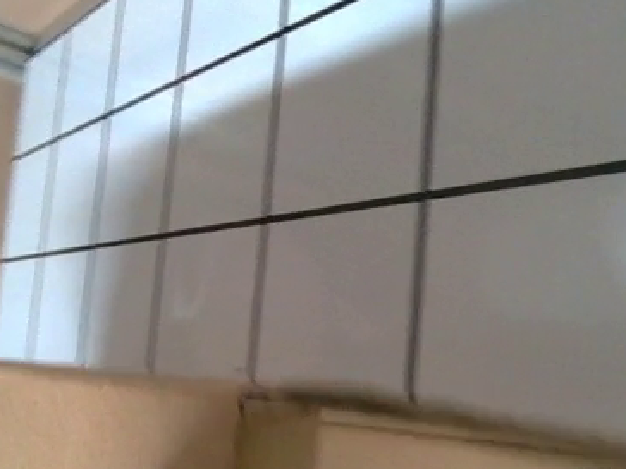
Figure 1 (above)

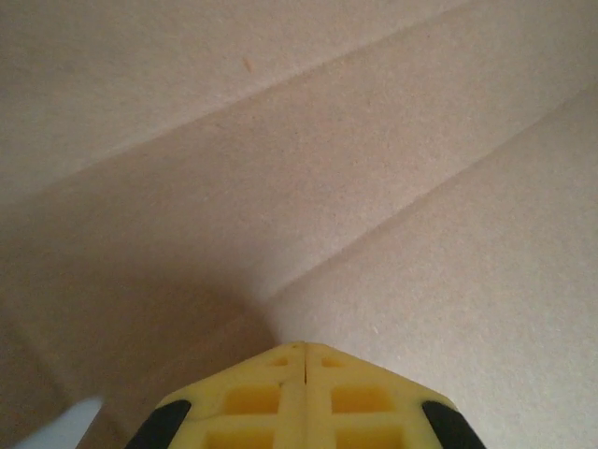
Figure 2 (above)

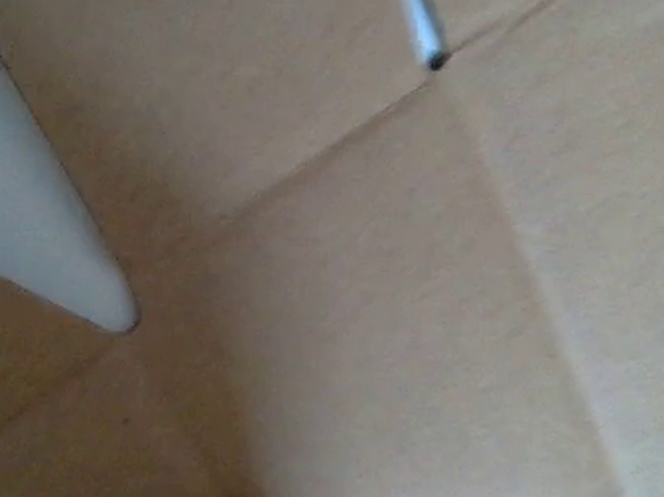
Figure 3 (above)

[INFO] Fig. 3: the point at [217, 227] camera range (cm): 8.9
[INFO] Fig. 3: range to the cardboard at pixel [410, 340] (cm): 10.4
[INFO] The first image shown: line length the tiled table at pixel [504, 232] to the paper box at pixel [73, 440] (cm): 17.6
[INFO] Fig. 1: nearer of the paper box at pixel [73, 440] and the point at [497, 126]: paper box at pixel [73, 440]
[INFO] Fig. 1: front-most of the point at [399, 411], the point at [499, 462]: point at [499, 462]
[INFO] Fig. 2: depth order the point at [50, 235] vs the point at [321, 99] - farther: point at [321, 99]
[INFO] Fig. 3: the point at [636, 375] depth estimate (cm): 12.7
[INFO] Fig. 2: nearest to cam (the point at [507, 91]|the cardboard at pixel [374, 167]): cardboard at pixel [374, 167]
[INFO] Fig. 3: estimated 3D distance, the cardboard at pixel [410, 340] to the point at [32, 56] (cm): 5.8
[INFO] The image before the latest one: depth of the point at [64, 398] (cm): 8.6
